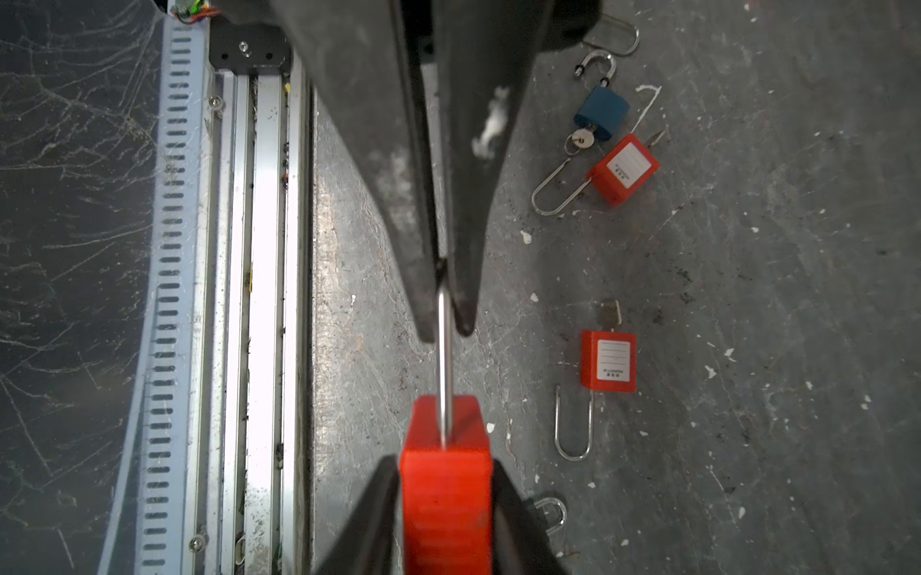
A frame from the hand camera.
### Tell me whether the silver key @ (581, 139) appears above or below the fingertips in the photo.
Above.

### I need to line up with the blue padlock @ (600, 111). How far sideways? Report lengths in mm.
149 mm right.

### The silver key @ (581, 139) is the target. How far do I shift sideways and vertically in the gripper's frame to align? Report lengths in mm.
135 mm right; 68 mm up.

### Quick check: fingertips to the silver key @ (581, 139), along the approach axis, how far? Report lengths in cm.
26.5 cm.

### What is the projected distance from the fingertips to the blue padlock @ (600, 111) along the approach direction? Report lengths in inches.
10.5 in.

